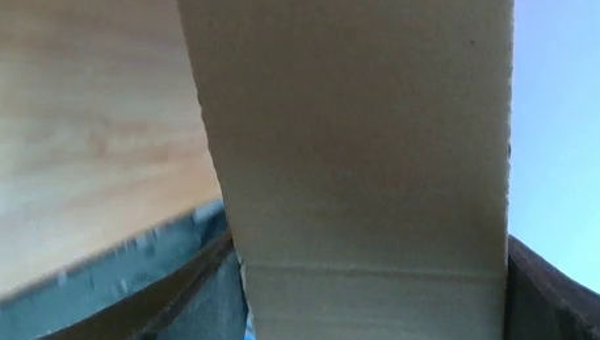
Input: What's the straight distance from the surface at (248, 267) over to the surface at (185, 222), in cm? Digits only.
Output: 32.3
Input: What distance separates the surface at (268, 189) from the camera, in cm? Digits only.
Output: 11.4
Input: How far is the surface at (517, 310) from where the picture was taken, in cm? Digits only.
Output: 11.2
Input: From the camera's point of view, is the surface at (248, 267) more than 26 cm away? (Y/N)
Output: N
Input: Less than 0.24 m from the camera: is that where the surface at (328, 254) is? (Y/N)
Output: Y
